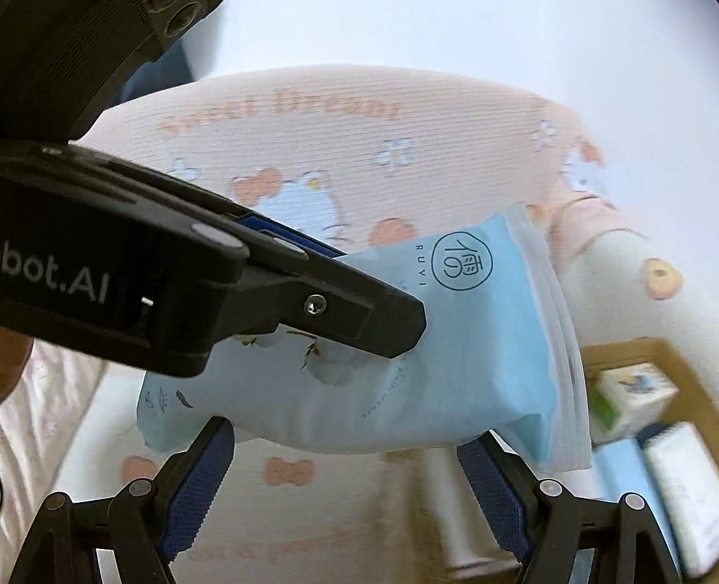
The spot at (361, 132) has a depth from the camera of 37.8 centimetres.
The distance from the camera to the spot at (441, 161) comes out to 39.2 centimetres.
The spot at (265, 192) has a depth from the camera of 40.1 centimetres.
The distance separating the spot at (80, 423) and the spot at (441, 161) is roughly 65.6 centimetres.
In camera coordinates, the spot at (352, 173) has a depth of 39.9 centimetres.
